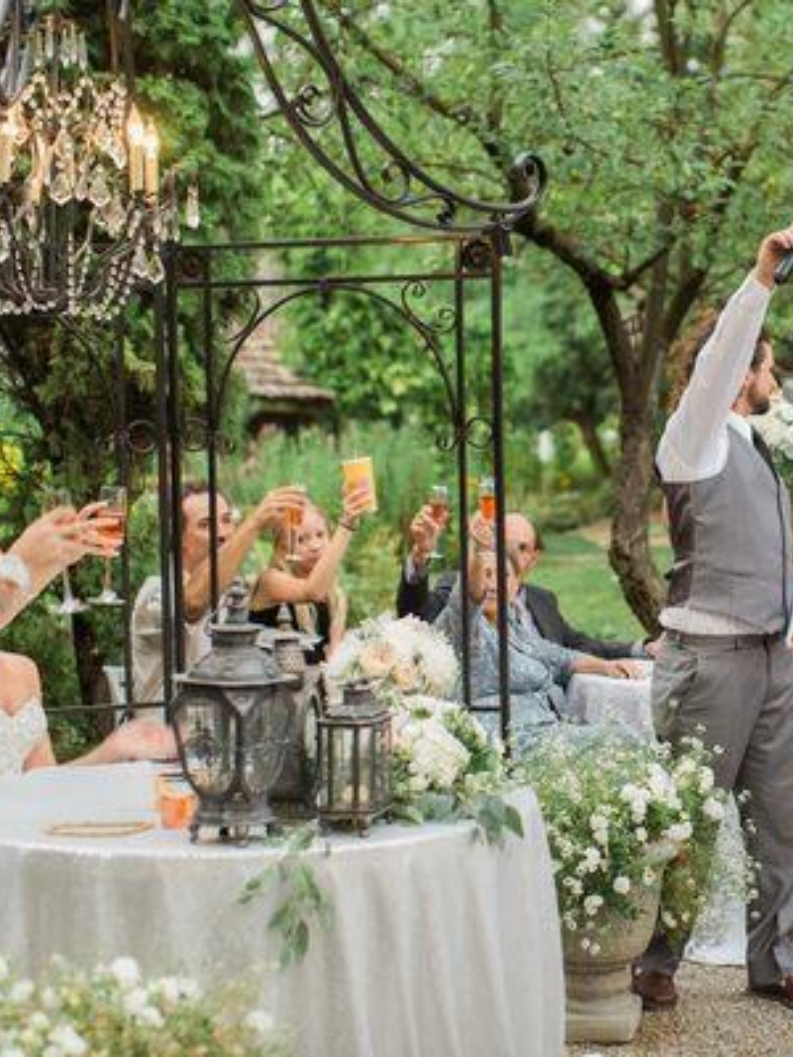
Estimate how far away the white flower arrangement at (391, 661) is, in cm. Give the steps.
Edges: (325, 663), (459, 671)
True span: about 28.5 cm
Apparent span = sqrt((459 - 325)^2 + (671 - 663)^2) = 134 px
Focal length: about 2330 px
Distance from the camera = focal length * true span / apparent span = 2330 * 28.5 / 134 = 495.6 cm
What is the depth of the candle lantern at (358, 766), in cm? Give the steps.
Edges: (358, 681), (357, 832)
True span: about 29.2 cm
Apparent span = sqrt((358 - 357)^2 + (832 - 681)^2) = 151 px
Distance from the camera = focal length * true span / apparent span = 2330 * 29.2 / 151 = 450.6 cm
